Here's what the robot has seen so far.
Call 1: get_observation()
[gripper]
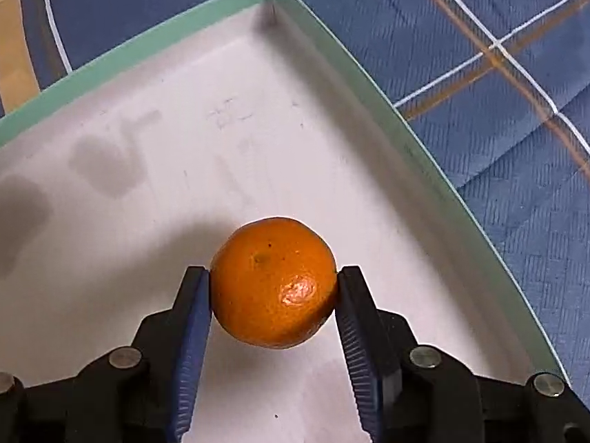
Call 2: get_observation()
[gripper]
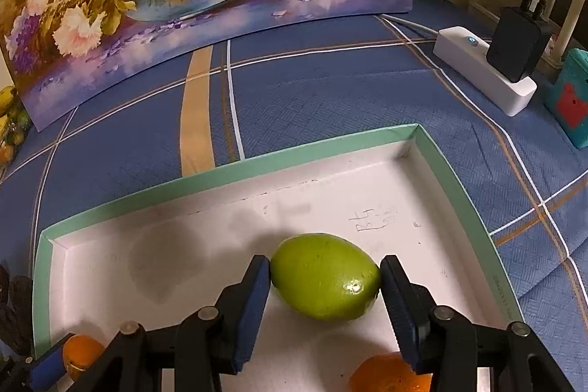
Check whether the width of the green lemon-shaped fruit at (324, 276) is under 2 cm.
no
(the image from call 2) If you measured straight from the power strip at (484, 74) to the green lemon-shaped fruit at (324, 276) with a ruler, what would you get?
23.9 cm
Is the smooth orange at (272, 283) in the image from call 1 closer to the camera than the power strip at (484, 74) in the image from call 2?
yes
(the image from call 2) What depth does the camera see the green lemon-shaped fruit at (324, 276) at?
10.2 cm
